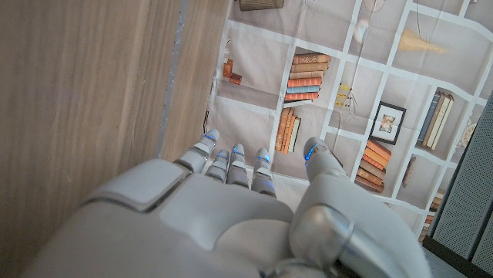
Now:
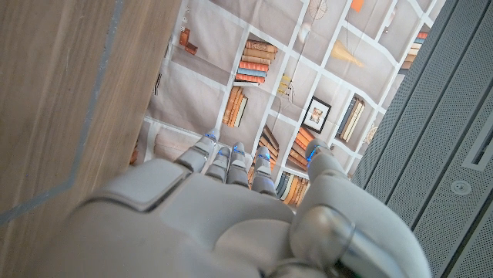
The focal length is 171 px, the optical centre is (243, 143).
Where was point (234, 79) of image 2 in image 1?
[284, 101]
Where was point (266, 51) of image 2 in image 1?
[316, 62]
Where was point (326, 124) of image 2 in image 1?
[401, 132]
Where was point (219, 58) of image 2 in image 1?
[265, 82]
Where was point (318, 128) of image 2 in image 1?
[391, 138]
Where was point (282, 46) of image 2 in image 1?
[335, 53]
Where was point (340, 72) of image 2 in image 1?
[413, 67]
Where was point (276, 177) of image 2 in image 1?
hidden
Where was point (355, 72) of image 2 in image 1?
[435, 62]
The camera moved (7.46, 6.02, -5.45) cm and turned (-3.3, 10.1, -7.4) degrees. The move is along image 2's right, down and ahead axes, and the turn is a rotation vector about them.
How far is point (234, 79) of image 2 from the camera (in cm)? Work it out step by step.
In image 1: (284, 101)
Lens distortion: small, but non-square pixels can throw off triangulation
Depth by eye ≈ 56.0 cm
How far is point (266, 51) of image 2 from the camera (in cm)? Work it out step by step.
In image 1: (316, 62)
Lens distortion: small, but non-square pixels can throw off triangulation
Depth by eye ≈ 55.8 cm
